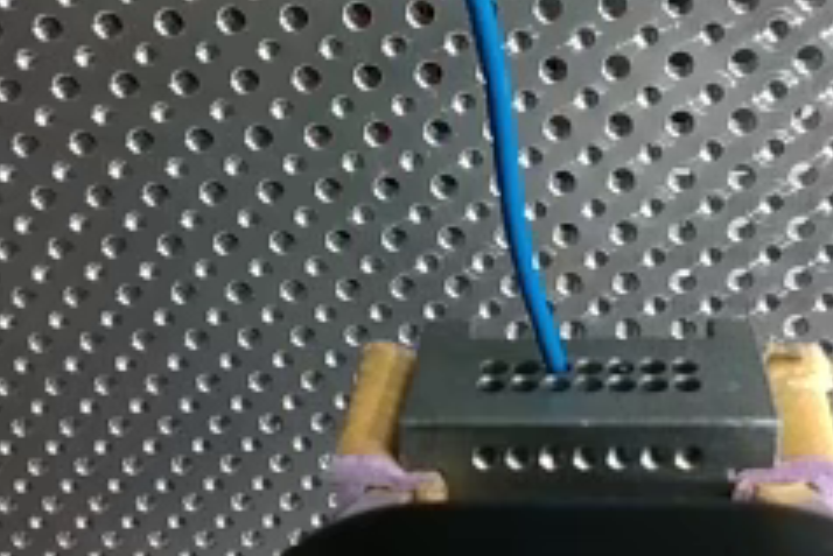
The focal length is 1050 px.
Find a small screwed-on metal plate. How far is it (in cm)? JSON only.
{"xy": [642, 424], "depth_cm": 10.9}
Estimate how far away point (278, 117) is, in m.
0.346
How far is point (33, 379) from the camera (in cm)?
40.3
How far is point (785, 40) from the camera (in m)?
0.325
